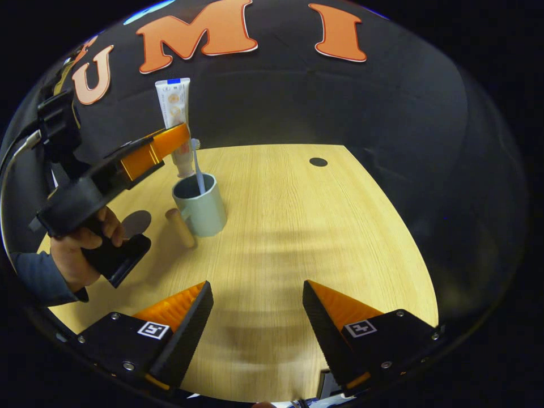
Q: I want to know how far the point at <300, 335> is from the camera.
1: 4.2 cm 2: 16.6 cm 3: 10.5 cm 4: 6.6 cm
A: 2
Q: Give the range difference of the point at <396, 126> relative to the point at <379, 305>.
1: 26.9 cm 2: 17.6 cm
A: 1
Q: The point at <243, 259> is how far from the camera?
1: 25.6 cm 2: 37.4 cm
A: 1
